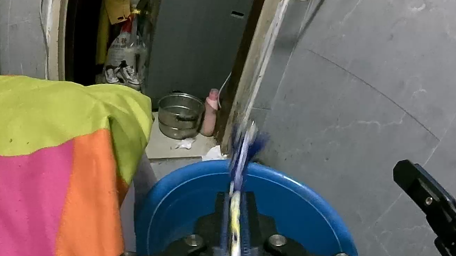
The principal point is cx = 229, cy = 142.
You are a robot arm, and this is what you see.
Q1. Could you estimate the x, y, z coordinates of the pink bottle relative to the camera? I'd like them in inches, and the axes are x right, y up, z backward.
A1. (-3.9, 5.7, -39.4)

